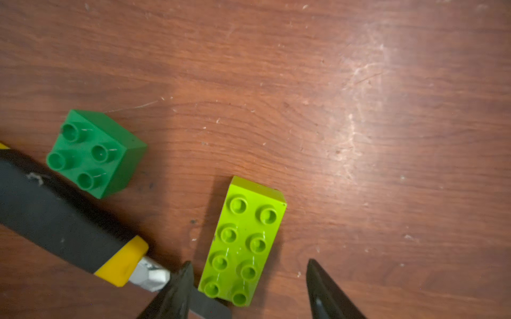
What movement along the gripper's own three axes takes its tips to the lime lego brick near column 254, row 204? Give it in millimetres. Looks like 1 mm right, 28 mm up and 13 mm forward.
